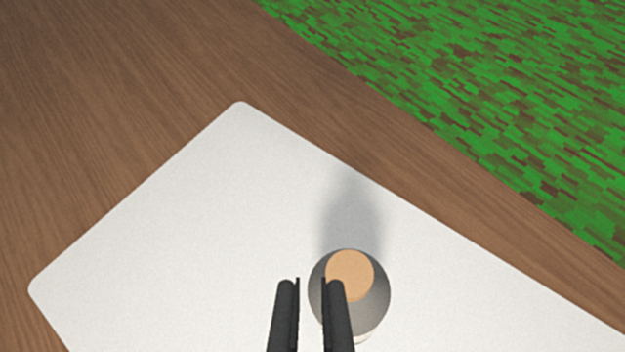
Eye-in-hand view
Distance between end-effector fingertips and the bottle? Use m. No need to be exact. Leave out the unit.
0.10

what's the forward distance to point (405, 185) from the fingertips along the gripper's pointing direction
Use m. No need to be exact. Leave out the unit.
0.29

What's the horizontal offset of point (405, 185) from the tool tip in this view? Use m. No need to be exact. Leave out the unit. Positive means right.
0.12

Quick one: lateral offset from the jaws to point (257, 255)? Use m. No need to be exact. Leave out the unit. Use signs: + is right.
-0.06

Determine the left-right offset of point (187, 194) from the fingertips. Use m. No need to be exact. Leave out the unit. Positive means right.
-0.16

